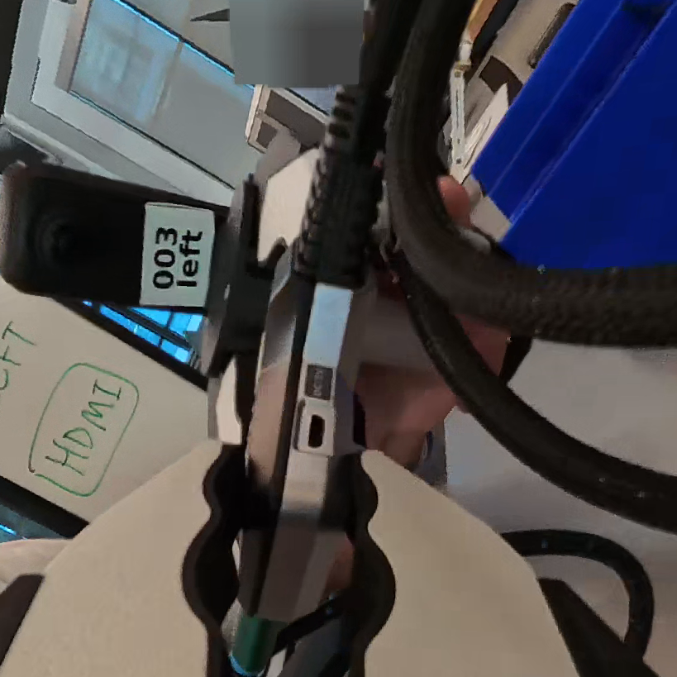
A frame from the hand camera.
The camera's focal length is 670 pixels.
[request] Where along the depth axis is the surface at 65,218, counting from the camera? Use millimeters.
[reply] ~252 millimeters
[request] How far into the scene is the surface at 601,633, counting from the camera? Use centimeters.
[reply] ~8.0 centimeters
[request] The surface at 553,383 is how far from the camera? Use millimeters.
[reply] ~486 millimeters
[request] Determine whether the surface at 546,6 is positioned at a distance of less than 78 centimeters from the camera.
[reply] no
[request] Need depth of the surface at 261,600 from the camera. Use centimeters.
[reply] ~11.6 centimeters
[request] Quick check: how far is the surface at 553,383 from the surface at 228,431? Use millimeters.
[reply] ~329 millimeters
